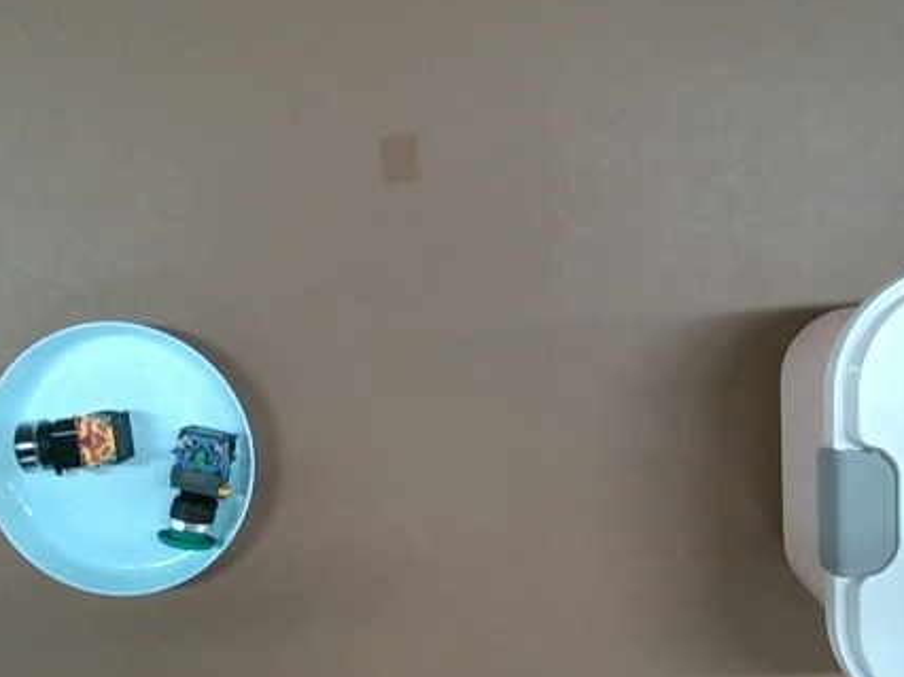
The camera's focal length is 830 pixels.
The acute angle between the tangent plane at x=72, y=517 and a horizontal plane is 0°.
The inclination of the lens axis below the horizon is 88°.
